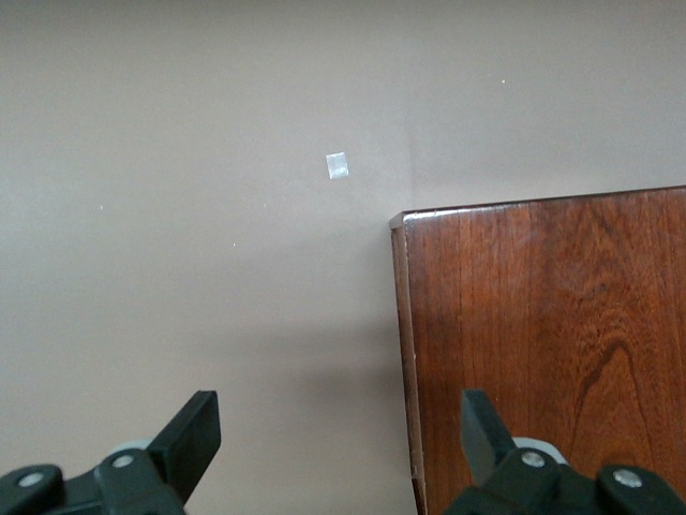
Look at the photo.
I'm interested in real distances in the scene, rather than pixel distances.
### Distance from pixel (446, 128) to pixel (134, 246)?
425 millimeters.

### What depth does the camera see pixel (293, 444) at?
540 millimeters.

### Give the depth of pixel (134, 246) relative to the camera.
537 millimeters.

